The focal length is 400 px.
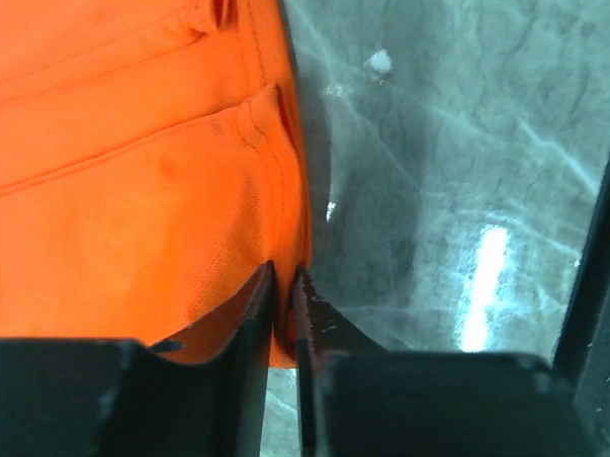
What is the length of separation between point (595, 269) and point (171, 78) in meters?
0.160

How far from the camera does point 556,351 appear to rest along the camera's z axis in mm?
134

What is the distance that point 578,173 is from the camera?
0.404 feet

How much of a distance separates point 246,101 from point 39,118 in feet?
0.316

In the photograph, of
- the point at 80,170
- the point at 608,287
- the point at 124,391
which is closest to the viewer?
the point at 124,391

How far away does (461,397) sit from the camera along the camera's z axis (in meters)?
0.031

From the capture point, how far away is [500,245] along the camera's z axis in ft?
0.435

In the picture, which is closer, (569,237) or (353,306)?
(569,237)

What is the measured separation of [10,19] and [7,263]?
0.108 m

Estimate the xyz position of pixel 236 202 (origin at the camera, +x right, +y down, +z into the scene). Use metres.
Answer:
(-0.025, -0.009, 0.144)

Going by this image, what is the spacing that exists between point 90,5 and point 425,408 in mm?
176

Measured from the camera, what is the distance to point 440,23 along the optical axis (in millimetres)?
125

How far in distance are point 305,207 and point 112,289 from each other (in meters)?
0.096

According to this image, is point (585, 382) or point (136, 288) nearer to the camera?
point (585, 382)

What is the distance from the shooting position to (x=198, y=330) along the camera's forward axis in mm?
85

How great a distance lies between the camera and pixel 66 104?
0.526 feet

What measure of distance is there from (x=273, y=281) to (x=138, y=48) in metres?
0.100

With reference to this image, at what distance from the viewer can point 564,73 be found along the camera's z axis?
0.119 m

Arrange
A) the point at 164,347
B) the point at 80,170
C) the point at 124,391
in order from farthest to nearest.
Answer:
the point at 80,170
the point at 164,347
the point at 124,391

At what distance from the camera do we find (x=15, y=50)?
0.159m

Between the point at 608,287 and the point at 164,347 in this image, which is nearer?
the point at 164,347

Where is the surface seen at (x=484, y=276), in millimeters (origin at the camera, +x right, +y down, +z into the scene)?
(61, 16, 136)

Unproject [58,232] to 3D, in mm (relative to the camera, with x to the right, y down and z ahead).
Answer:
(-110, 2, 173)
